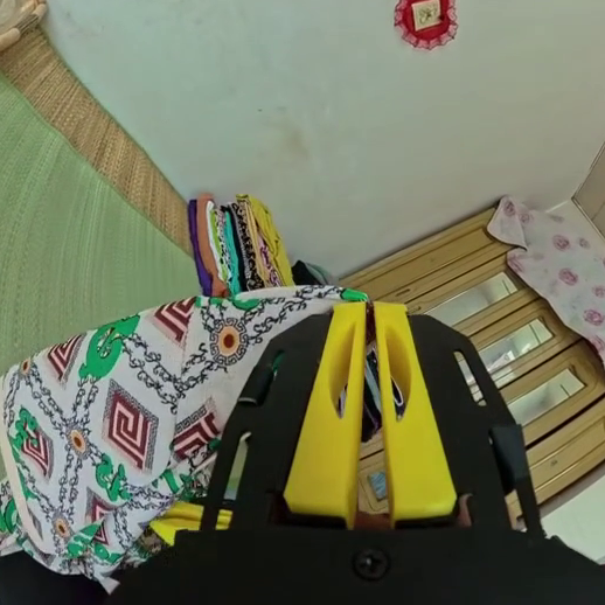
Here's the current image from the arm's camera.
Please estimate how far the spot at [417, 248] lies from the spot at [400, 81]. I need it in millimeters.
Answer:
Approximately 1508 mm.
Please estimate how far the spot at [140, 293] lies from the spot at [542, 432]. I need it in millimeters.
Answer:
Approximately 2500 mm.
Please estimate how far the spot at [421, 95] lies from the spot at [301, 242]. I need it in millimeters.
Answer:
Approximately 1174 mm.
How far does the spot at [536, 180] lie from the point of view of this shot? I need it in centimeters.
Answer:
236.2 cm or so.
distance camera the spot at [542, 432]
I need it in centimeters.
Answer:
It's 179.1 cm away.
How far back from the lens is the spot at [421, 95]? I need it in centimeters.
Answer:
It's roughly 141.5 cm from the lens.
